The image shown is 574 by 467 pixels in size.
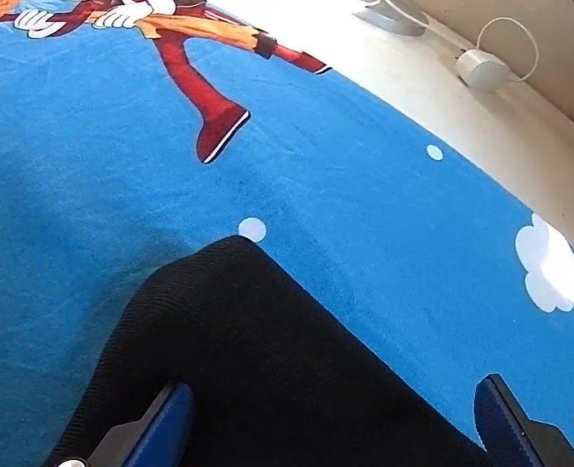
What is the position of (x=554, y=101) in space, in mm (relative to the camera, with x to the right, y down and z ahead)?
(407, -219, 551)

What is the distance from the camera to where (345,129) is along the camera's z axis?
0.25 m

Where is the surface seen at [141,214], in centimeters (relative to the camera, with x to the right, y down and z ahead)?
(-6.3, -0.9, 17.6)

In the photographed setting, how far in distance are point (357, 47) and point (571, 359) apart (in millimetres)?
346

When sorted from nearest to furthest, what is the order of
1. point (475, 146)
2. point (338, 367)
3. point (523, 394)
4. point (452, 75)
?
point (338, 367), point (523, 394), point (475, 146), point (452, 75)

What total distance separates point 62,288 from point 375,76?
33.0 centimetres

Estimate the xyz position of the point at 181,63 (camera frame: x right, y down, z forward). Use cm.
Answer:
(-6.7, -10.6, 24.6)

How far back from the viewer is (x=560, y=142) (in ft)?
1.54

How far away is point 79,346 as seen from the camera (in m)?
0.14

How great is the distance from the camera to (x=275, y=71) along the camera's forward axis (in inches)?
10.56

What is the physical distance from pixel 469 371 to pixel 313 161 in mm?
134

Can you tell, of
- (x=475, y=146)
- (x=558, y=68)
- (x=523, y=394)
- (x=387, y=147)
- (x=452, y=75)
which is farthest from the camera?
(x=558, y=68)

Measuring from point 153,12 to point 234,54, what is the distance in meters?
0.08

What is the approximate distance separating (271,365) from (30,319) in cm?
9.2

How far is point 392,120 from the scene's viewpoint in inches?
10.85

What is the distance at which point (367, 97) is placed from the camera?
0.928ft

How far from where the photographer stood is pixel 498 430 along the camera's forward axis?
0.290 ft

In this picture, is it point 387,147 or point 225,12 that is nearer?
point 387,147

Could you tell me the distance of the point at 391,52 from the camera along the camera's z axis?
42.4 cm

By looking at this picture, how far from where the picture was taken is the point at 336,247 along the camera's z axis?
0.649 feet

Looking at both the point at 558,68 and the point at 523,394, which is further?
the point at 558,68

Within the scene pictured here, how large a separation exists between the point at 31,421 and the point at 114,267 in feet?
0.22

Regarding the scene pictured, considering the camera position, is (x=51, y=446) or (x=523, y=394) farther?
(x=523, y=394)
